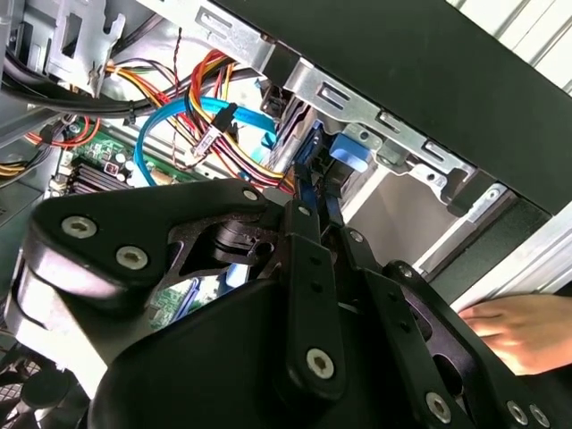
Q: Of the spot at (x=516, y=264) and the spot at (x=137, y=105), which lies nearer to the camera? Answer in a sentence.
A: The spot at (x=137, y=105) is closest.
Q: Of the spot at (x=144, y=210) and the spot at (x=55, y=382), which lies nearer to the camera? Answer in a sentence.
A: The spot at (x=144, y=210) is closest.
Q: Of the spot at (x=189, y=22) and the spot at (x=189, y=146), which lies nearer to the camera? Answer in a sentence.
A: The spot at (x=189, y=22) is closest.
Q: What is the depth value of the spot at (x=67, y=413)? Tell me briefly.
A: Around 0.321 m.
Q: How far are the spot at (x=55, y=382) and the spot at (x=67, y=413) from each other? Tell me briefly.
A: Somewhere around 0.032 m.
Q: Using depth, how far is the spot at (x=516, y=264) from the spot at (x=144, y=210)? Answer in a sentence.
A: It's about 0.411 m.
